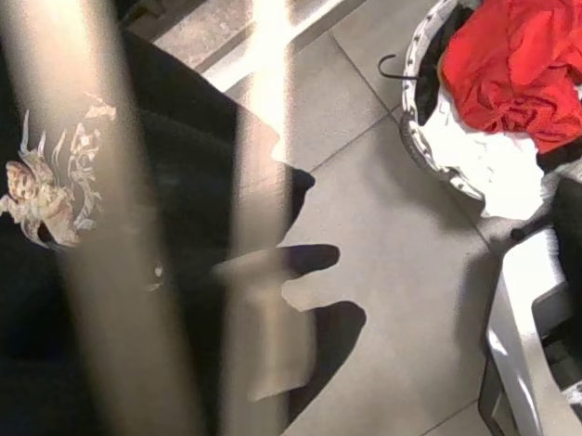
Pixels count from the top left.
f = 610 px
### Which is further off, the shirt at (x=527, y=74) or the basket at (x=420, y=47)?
basket

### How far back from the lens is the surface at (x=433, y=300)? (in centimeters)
128.2

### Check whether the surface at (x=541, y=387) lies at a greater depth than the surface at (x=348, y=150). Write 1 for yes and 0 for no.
0

